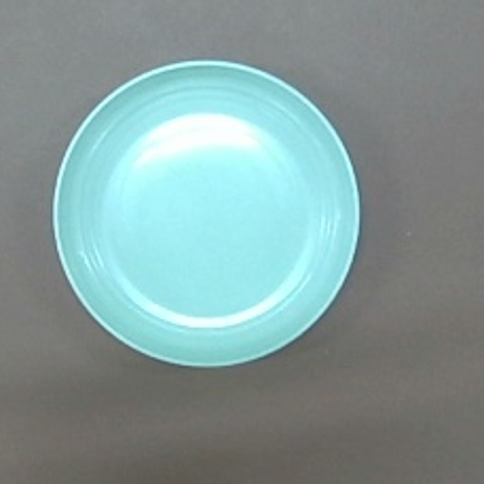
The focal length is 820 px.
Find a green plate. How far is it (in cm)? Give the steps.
Location: (208, 210)
Edges: (53, 214), (360, 214)
Apparent size = 360 - 53 = 307 px
True size ≈ 19.8 cm
Distance = focal length · true size / apparent size = 820 · 19.8 / 307 = 52.9 cm
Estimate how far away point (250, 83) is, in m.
0.521
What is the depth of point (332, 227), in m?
0.540
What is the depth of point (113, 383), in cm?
57.4
